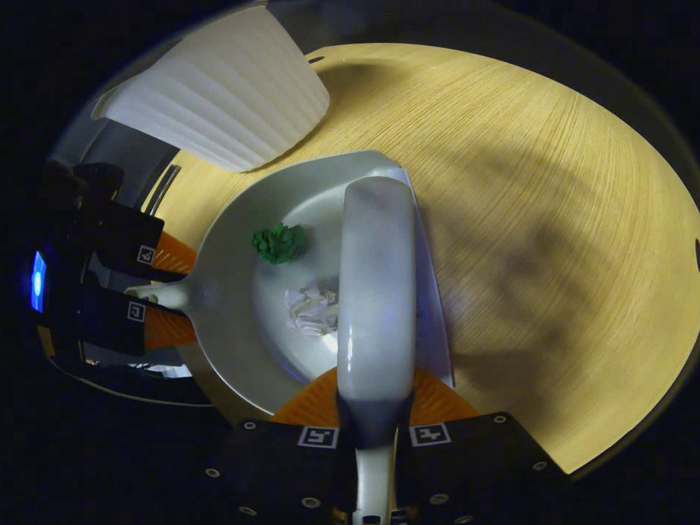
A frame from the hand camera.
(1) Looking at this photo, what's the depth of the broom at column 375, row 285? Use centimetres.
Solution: 10.2 cm.
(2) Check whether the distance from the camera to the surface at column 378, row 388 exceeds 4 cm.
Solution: Yes.
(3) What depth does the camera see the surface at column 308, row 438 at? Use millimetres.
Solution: 58 mm.
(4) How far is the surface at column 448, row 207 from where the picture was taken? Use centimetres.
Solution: 18.2 cm.
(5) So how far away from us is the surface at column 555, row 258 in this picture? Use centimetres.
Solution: 13.6 cm.
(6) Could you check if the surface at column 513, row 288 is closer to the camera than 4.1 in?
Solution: No.
